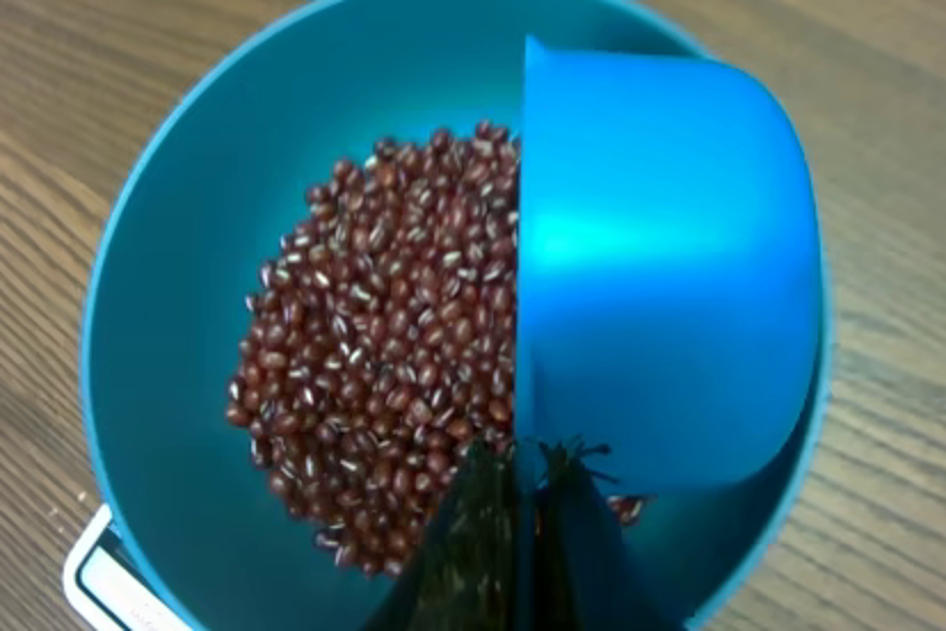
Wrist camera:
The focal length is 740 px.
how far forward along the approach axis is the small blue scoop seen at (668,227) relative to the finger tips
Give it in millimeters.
about 24 mm
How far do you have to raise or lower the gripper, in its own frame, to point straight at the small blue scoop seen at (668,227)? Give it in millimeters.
up by 26 mm
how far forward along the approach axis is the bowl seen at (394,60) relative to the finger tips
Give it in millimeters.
about 134 mm
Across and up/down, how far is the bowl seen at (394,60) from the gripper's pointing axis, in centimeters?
left by 4.2 cm and up by 2.6 cm
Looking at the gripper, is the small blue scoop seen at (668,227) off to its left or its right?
right
